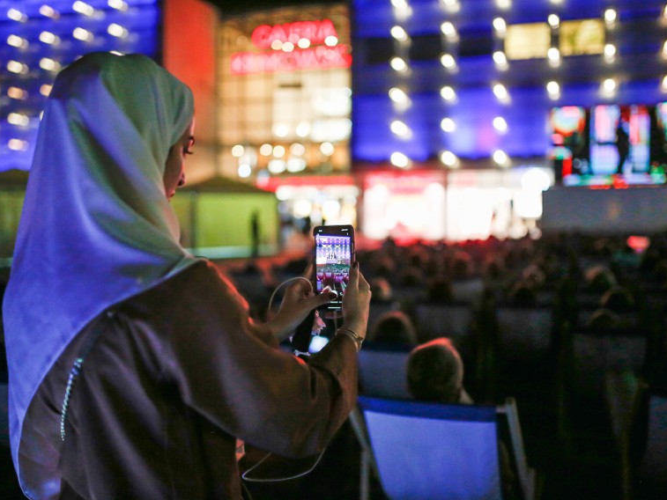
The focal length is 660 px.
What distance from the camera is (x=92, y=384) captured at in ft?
4.33

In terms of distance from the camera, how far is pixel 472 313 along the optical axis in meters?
7.13

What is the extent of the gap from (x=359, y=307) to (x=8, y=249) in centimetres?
2333

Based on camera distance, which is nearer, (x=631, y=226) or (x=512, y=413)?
(x=512, y=413)

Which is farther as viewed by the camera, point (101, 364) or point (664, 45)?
point (664, 45)

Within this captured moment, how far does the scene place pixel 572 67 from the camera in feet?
108

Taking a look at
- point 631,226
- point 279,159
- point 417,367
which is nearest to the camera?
point 417,367

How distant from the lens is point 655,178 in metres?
26.4

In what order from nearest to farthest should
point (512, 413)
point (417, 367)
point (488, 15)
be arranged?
1. point (512, 413)
2. point (417, 367)
3. point (488, 15)

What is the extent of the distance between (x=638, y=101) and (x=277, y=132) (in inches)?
824

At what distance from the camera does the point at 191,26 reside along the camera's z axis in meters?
40.5

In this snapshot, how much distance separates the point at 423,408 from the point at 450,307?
4.32 meters

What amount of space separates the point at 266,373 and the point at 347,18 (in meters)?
39.9

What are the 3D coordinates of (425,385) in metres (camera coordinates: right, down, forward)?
(0.44, 0.65, 3.20)

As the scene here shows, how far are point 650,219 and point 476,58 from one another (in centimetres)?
1259

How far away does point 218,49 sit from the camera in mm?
43129

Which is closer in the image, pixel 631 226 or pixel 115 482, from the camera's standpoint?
pixel 115 482

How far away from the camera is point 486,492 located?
2899 millimetres

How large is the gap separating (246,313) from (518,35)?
3555 cm

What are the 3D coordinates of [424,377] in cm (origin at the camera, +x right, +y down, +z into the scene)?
(44, 61, 320)

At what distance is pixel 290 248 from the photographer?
116ft

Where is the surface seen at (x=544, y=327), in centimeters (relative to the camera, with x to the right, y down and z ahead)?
(216, 79, 676)

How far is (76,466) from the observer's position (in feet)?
4.71
